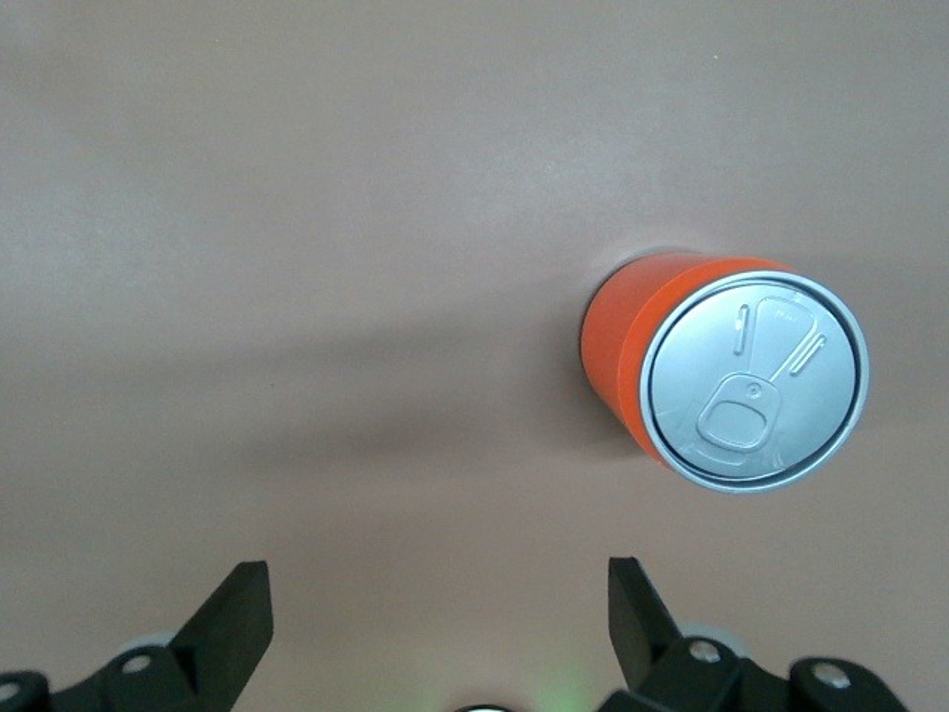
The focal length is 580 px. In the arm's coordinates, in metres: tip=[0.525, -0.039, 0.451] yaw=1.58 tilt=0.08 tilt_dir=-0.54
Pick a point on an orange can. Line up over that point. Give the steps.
Orange can: at (712, 373)
Where the gripper would land: (481, 334)
Gap right in the image ≈ 0.173 m
Gap up in the image ≈ -0.001 m
Image right, in the arm's axes = (cos(yaw), sin(yaw)) = (cos(1.58), sin(1.58)) = (-0.009, 1.000)
Image up, in the arm's axes = (-sin(yaw), cos(yaw)) = (-1.000, -0.009)
Move = gap right × image right + gap up × image up = 0.173 × (-0.009, 1.000) + (-0.001) × (-1.000, -0.009) = (-0.001, 0.173) m
New position = tip + move = (0.525, -0.039) + (-0.001, 0.173) = (0.524, 0.134) m
Distance to move = √((-0.001)² + 0.173²) = 0.173 m
Lined up before the move (within 0.02 m)? 0.173 ≥ 0.02, so no
